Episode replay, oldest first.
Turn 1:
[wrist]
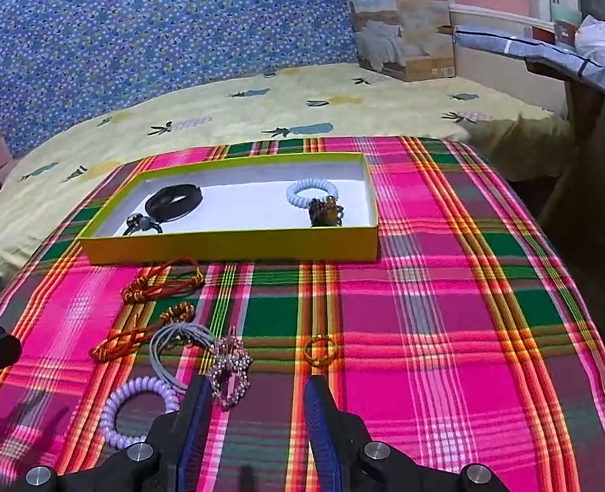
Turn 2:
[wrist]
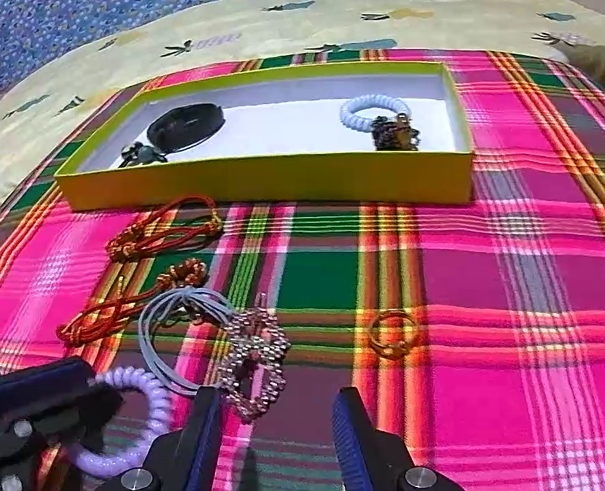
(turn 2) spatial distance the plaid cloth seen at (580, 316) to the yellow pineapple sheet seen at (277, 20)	1.051 m.
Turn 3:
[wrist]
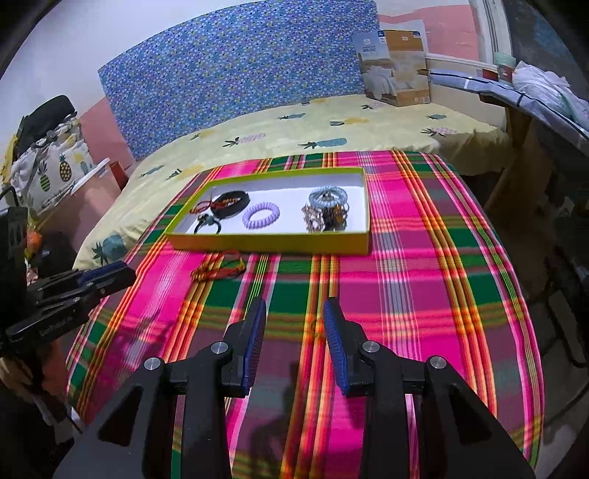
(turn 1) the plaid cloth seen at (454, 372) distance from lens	0.187 m.
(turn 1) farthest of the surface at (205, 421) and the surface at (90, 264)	The surface at (90, 264).
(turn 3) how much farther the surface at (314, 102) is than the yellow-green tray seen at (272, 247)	1.011 m.
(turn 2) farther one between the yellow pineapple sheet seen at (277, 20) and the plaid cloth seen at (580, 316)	The yellow pineapple sheet.
